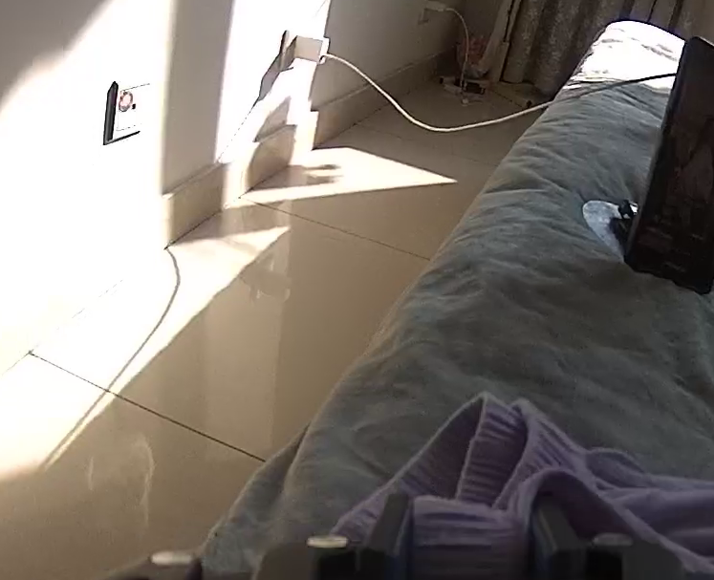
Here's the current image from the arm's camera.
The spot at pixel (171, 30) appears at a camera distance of 3 feet.
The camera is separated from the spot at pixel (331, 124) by 6 feet.
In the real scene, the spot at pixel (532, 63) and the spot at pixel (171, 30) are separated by 6 feet, point to point.
